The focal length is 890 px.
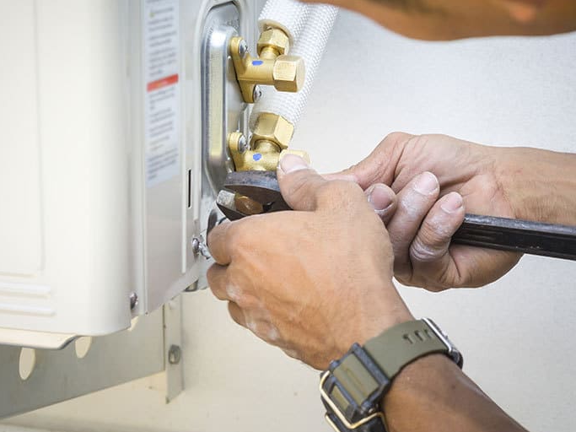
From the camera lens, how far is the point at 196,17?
628 millimetres

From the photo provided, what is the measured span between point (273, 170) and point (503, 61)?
336 mm

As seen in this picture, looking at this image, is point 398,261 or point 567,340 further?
point 567,340

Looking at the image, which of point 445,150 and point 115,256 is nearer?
point 115,256

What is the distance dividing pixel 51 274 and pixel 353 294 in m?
0.19

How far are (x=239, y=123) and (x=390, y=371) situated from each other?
0.99 ft

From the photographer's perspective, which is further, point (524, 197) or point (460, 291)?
point (460, 291)

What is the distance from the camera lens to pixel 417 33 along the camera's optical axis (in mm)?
349

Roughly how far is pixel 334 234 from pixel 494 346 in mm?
483

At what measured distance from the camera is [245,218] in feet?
2.00

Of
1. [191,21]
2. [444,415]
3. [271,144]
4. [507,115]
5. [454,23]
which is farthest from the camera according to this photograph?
[507,115]

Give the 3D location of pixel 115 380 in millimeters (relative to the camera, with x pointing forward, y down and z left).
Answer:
(944, 173, 180)

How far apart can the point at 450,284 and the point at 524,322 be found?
29 cm

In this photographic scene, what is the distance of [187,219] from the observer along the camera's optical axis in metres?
0.65

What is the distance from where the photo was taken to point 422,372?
516 millimetres

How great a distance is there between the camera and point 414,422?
51 centimetres

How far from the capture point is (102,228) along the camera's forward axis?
0.55m

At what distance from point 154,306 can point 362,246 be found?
0.50 feet

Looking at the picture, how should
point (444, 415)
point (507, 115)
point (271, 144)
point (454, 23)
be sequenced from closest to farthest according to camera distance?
point (454, 23) → point (444, 415) → point (271, 144) → point (507, 115)

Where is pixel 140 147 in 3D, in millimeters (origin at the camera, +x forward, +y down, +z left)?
(562, -43, 92)

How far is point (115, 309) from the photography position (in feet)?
1.86

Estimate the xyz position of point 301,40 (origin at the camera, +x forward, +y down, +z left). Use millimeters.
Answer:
(774, -153, -12)

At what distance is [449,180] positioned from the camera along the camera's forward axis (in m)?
0.77
